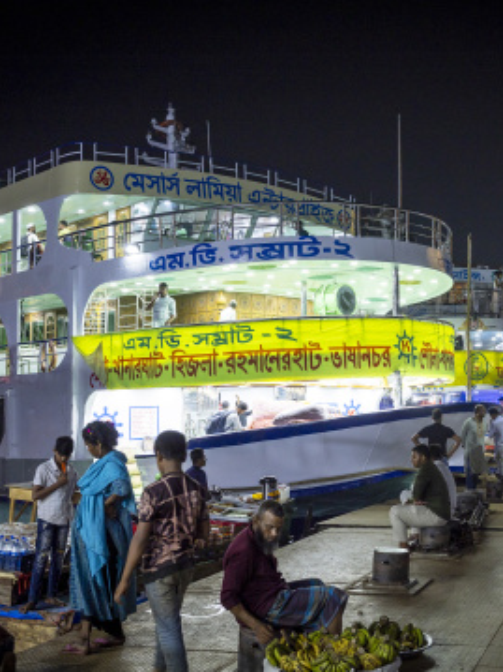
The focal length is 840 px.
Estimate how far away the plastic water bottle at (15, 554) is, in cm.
848.4
